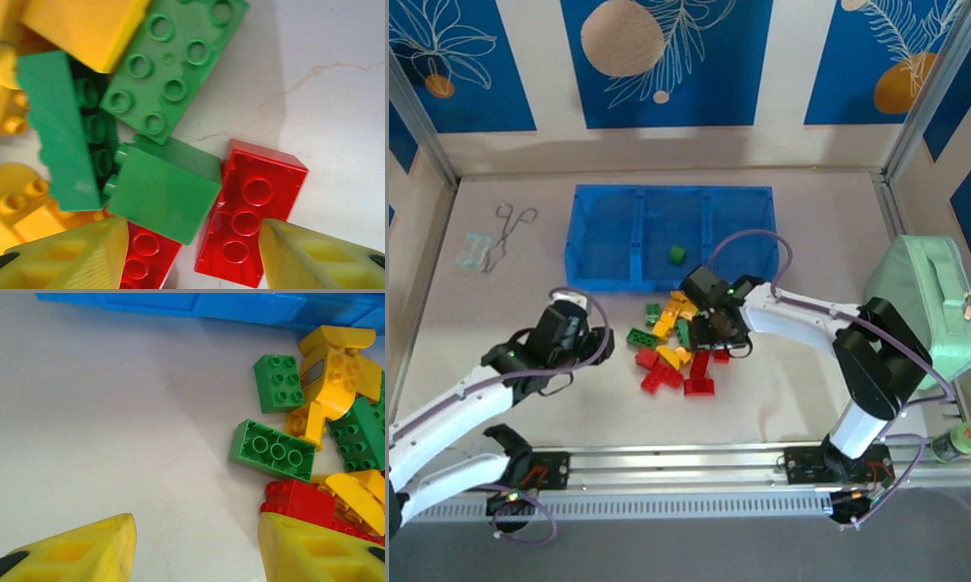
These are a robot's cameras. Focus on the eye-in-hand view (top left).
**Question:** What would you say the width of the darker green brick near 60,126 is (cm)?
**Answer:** About 3.3cm

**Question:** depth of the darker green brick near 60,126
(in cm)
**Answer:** About 9.0cm

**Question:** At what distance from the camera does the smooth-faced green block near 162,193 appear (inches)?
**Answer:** About 3.7in

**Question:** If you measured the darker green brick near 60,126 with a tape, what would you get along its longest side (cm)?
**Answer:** About 6.3cm

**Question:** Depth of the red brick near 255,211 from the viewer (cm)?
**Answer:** About 10.3cm

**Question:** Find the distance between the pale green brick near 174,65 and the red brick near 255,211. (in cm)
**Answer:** About 6.9cm

